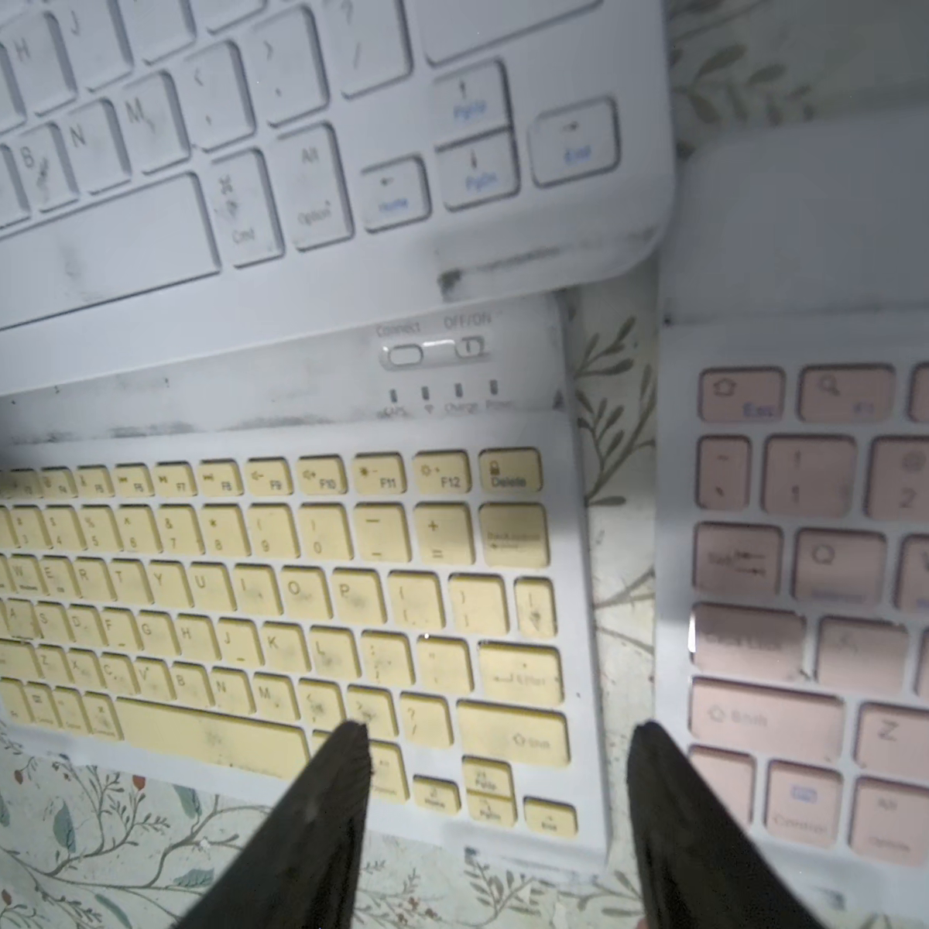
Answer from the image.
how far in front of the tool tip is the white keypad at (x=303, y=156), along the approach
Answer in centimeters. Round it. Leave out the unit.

5

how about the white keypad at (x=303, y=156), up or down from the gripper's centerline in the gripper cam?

up

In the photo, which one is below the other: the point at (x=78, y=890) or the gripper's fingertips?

the point at (x=78, y=890)

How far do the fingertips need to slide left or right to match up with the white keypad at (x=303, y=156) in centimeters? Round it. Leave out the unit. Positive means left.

4

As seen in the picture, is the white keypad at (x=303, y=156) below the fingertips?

no

